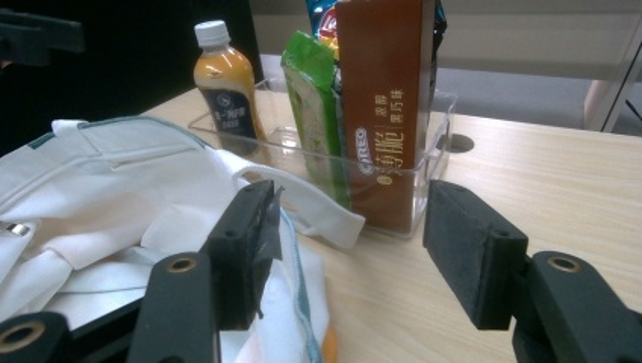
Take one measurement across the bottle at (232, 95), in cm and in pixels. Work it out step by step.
Real size ≈ 12.9 cm
Edges: (201, 23), (255, 148)
Apparent size = √((255 − 201)² + (148 − 23)²) = 136 px
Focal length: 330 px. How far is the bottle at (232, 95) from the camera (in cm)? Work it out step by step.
Distance from the camera = focal length × real size ÷ apparent size = 330 × 12.9 ÷ 136 = 31.3 cm
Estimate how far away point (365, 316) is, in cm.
24.3
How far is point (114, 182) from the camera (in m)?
0.292
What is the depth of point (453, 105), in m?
0.329
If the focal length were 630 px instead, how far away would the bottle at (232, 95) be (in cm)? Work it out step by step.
Distance from the camera = focal length × real size ÷ apparent size = 630 × 12.9 ÷ 136 = 59.8 cm
